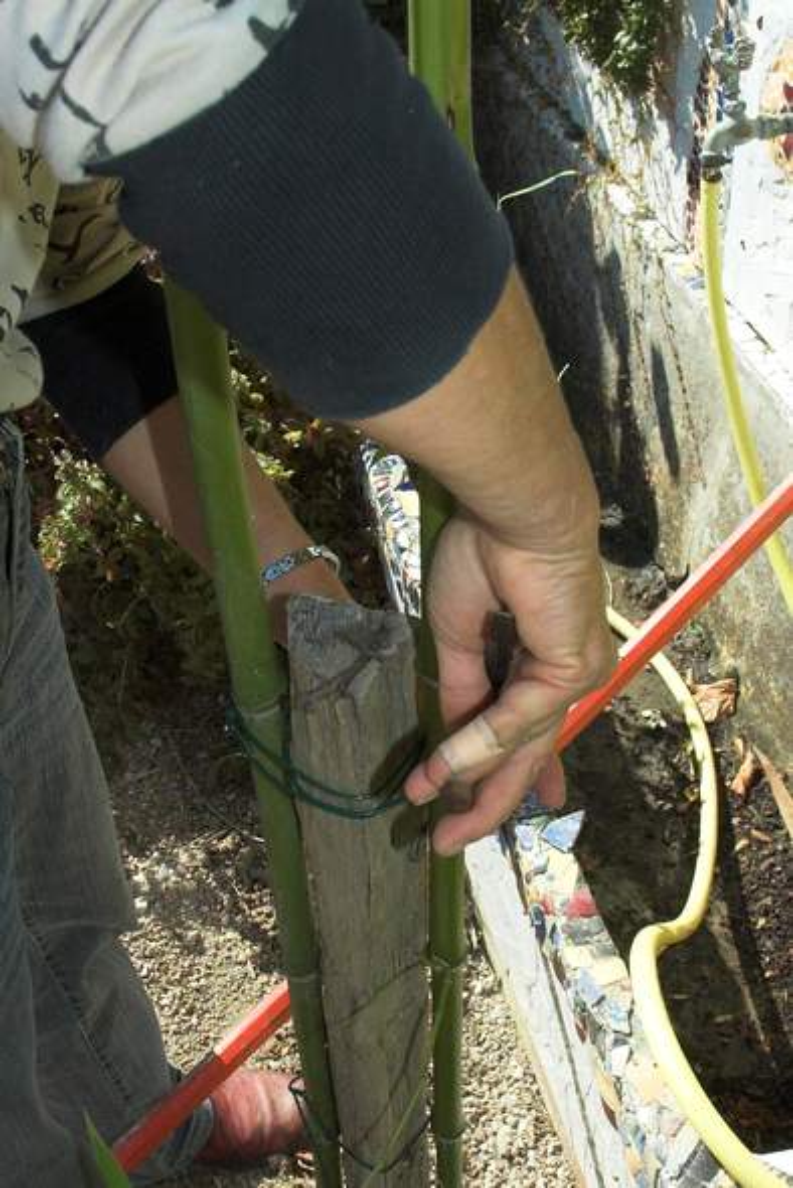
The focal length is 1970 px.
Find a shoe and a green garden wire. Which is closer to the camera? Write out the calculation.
Shoe: pixel (252, 1120), depth ≈ 186.1 cm
Green garden wire: pixel (314, 786), depth ≈ 122.8 cm
Compare the depths: 122.8 < 186.1
Closer: green garden wire
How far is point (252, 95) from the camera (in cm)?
96.0
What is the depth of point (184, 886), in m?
2.136
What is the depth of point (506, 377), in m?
1.044
